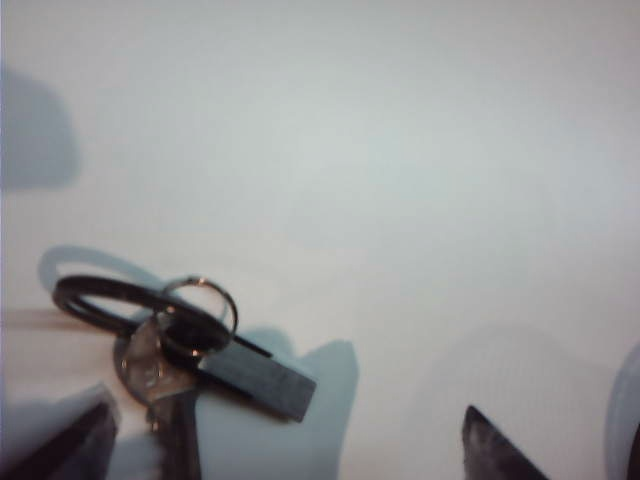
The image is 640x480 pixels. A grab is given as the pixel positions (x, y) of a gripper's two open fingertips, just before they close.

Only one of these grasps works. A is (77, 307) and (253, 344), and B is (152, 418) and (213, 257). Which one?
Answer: B

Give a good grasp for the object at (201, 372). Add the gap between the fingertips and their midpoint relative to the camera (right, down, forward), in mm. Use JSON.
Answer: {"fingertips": [[140, 433], [206, 240]], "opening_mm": 46, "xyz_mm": [-36, 21, 106]}

